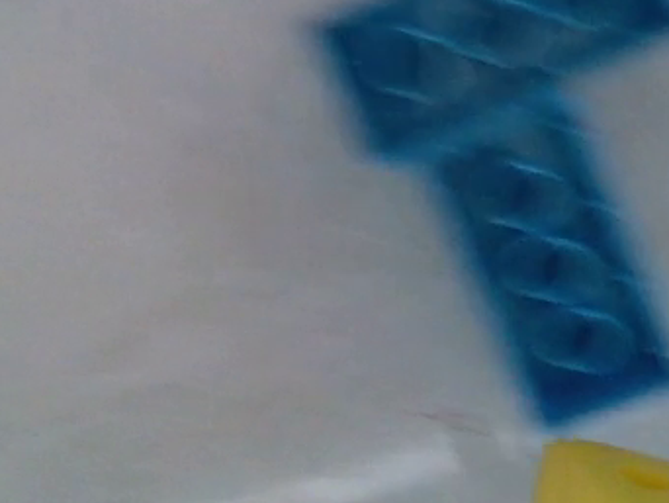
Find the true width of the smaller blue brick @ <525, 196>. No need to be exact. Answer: Approximately 29 millimeters
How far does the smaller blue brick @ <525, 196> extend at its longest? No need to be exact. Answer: Approximately 61 millimeters
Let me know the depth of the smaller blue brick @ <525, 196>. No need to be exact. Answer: Approximately 160 millimeters
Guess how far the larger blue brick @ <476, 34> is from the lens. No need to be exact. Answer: Approximately 149 millimeters
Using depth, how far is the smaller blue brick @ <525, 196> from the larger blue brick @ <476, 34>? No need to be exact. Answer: Approximately 36 millimeters
